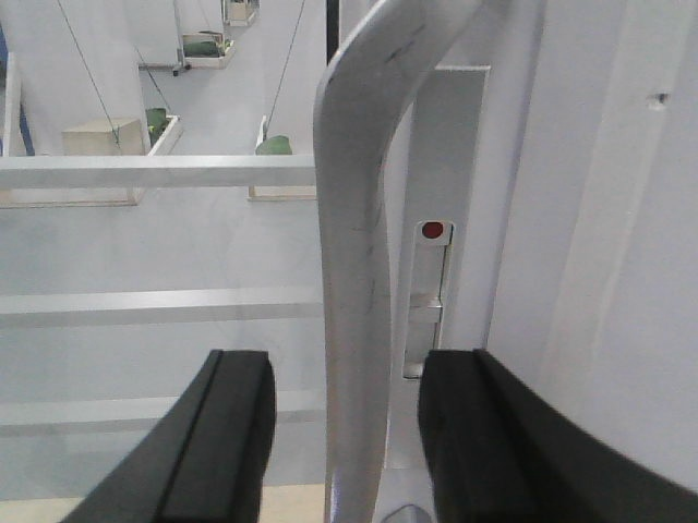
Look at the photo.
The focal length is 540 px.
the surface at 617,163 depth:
21.9 centimetres.
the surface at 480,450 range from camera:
8.5 centimetres.
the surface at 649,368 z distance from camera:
27.1 centimetres.
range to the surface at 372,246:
18.5 centimetres.
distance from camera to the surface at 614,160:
21.8 centimetres.
